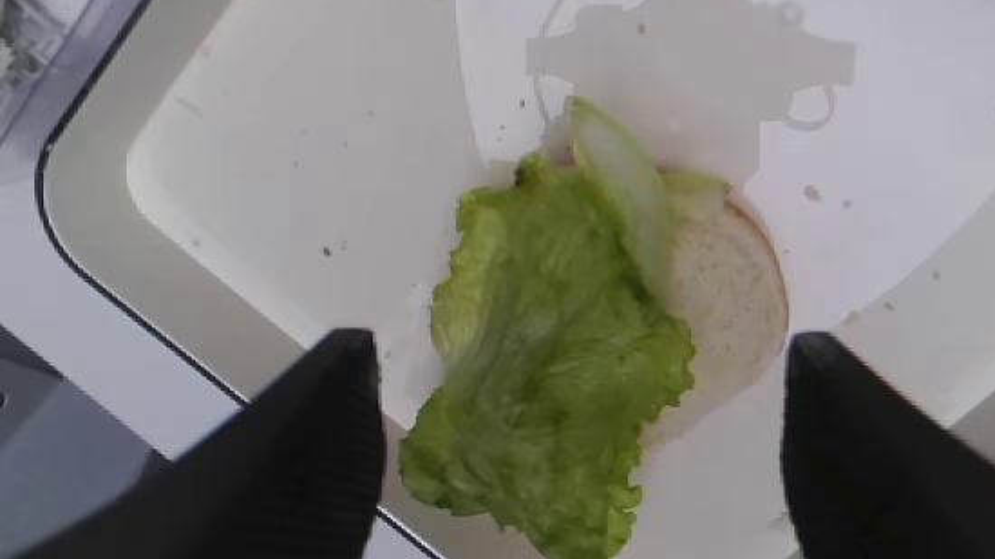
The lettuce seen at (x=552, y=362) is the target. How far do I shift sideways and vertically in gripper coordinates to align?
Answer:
Go 7 mm left and 62 mm down.
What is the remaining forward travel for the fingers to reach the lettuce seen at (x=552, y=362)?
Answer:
97 mm along the approach axis.
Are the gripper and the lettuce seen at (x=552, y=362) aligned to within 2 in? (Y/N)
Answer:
N
